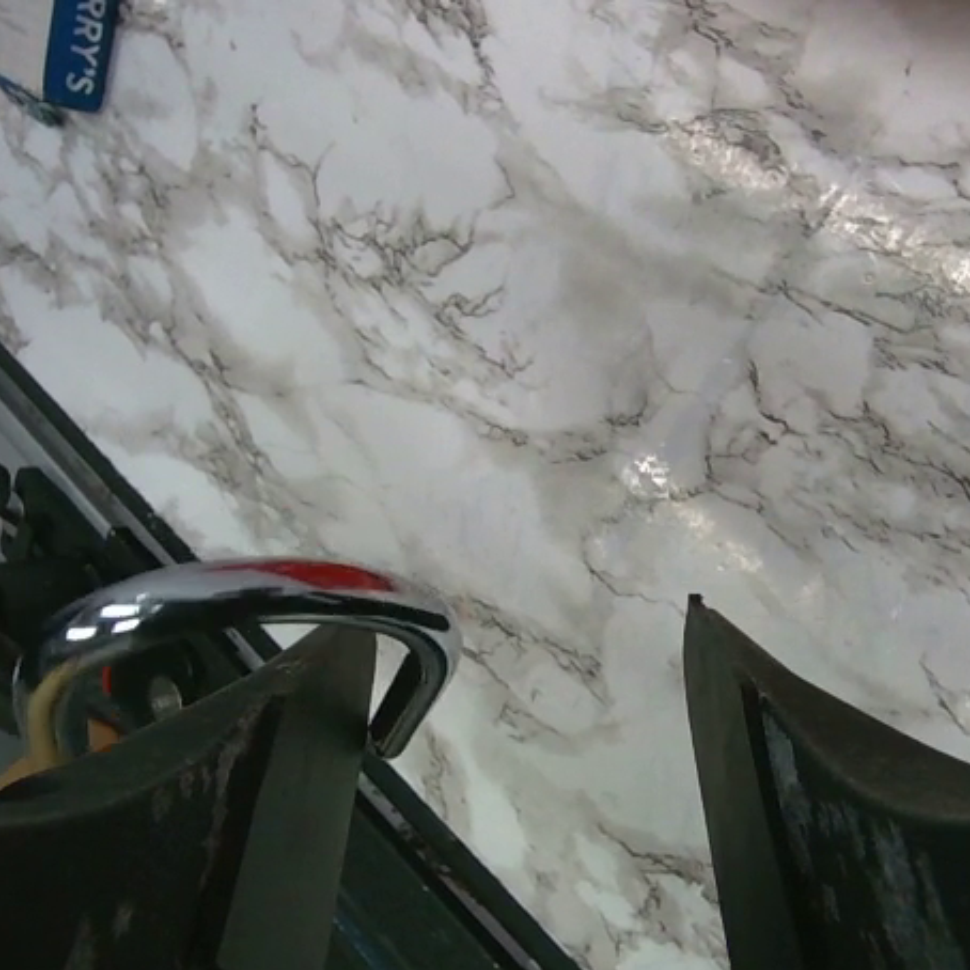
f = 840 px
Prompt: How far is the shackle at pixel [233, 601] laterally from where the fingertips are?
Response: 3.3 centimetres to the left

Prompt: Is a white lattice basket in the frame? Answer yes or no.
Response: no

